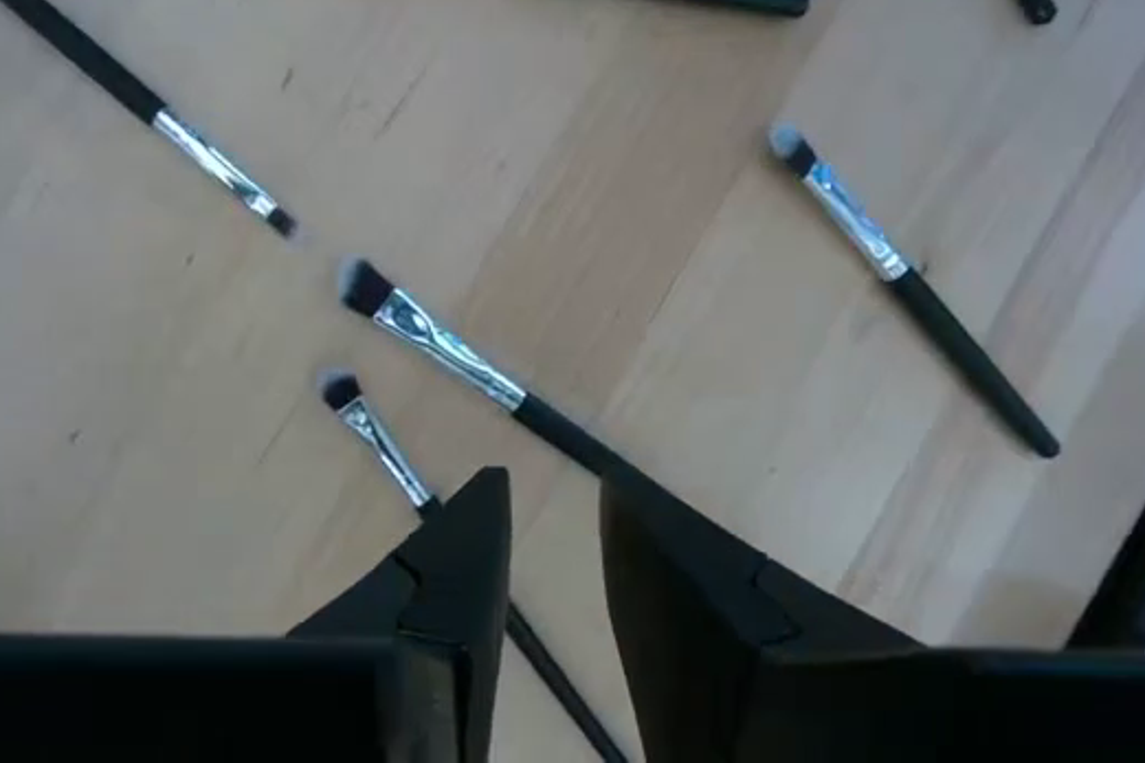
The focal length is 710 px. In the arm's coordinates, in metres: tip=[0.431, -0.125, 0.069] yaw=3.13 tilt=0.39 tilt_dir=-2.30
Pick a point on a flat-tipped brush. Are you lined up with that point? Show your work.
Flat-tipped brush: at (434, 350)
Spot straight below the gripper: (452, 435)
Gap right in the picture ≈ -0.005 m
Gap up in the picture ≈ 0.021 m
Picture right, in the arm's axes = (cos(yaw), sin(yaw)) = (cos(3.13), sin(3.13)) = (-1.000, 0.012)
Picture up, in the arm's axes = (-sin(yaw), cos(yaw)) = (-0.012, -1.000)
Move = gap right × picture right + gap up × picture up = -0.005 × (-1.000, 0.012) + 0.021 × (-0.012, -1.000) = (0.005, -0.021) m
Target = tip + move = (0.431, -0.125) + (0.005, -0.021) = (0.436, -0.146) m
Length of the move = √(0.005² + (-0.021)²) = 0.022 m
Lined up (within 0.02 m)? 0.022 ≥ 0.02, so no
